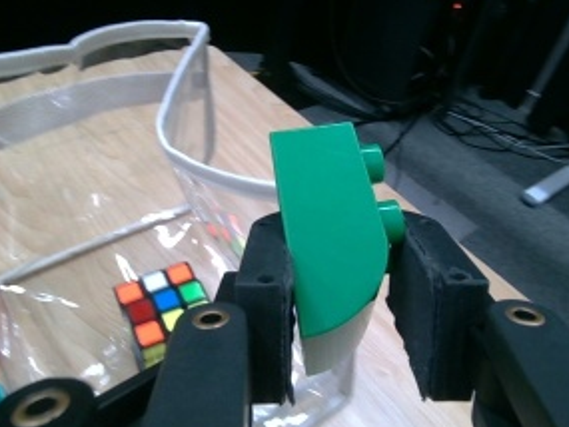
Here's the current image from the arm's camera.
The green block at <330, 224> — depth (cm)? Tell me briefly.
=> Maybe 9.2 centimetres.
Pixel <308, 336> — depth (cm)? Tell me briefly.
=> Maybe 8.1 centimetres.
Pixel <284, 280> — depth (cm)? Tell me briefly.
=> Maybe 7.5 centimetres.
Pixel <324, 276> — depth (cm)? Tell me briefly.
=> Maybe 8.6 centimetres.
Pixel <340, 316> — depth (cm)? Tell me briefly.
=> Maybe 8.3 centimetres.
